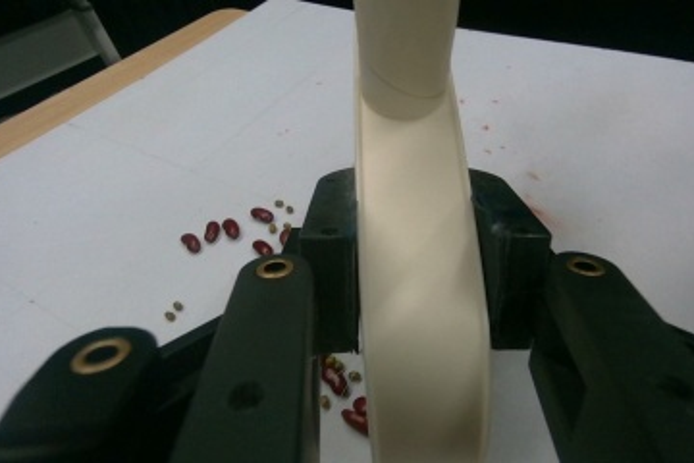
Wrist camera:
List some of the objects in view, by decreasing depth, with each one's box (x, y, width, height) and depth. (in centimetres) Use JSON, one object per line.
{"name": "red kidney bean", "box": [222, 218, 19, 21], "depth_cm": 25.4}
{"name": "red kidney bean", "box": [204, 220, 18, 23], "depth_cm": 25.2}
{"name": "red kidney bean", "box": [181, 233, 19, 22], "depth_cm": 24.8}
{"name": "red kidney bean", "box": [322, 367, 27, 30], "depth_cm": 18.6}
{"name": "red kidney bean", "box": [341, 409, 27, 27], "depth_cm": 17.5}

